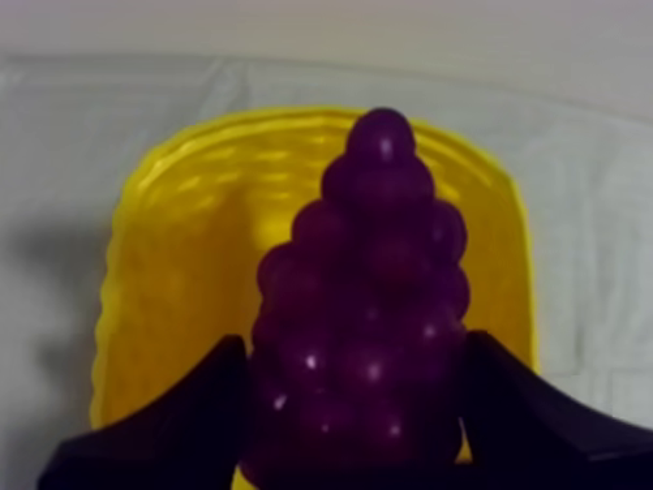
depth reading for the yellow basket located at (171, 267)	26.3 cm
